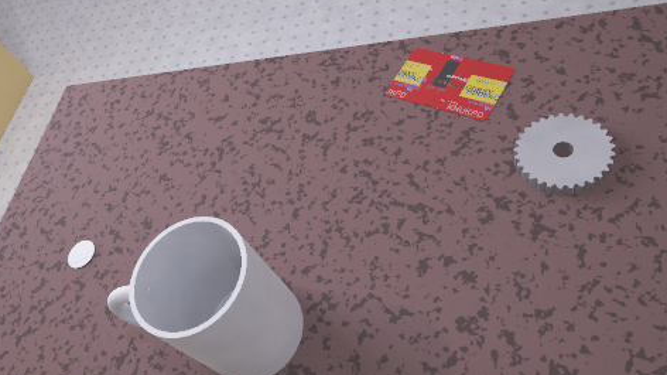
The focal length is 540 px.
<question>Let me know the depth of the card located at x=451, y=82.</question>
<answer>43.4 cm</answer>
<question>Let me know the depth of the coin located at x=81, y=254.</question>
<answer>44.6 cm</answer>
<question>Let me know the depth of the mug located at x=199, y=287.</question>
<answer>35.8 cm</answer>
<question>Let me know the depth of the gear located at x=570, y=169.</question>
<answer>35.5 cm</answer>
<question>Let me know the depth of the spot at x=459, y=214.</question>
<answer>37.1 cm</answer>
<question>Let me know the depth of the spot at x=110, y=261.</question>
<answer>43.6 cm</answer>
